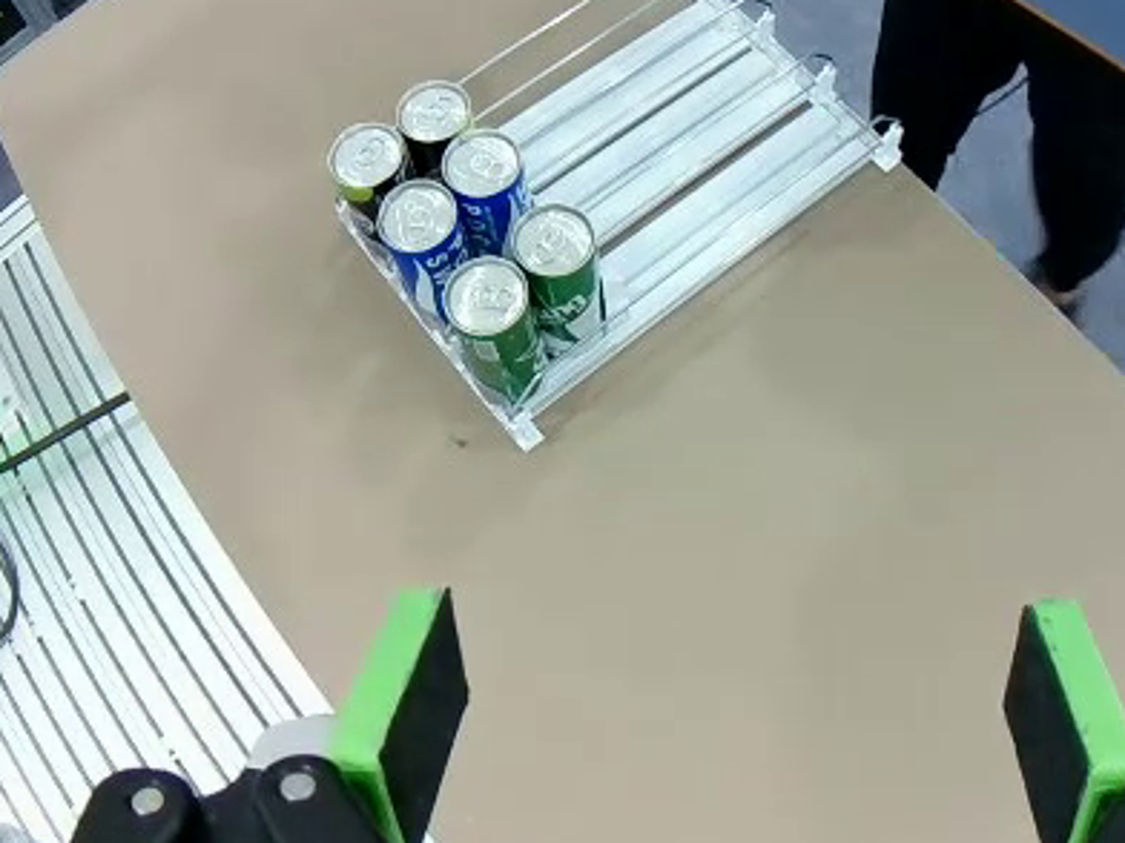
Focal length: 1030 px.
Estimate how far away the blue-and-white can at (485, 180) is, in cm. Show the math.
True size ≈ 7.9 cm
Edge pixels: (470, 132), (507, 244)
Size in the image = √((507 − 470)² + (244 − 132)²) = 118 px
Distance from the camera = focal length × true size ÷ size in the image = 1030 × 7.9 ÷ 118 = 69.0 cm
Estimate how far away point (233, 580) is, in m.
0.792
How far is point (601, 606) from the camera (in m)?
0.675
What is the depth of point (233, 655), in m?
0.767
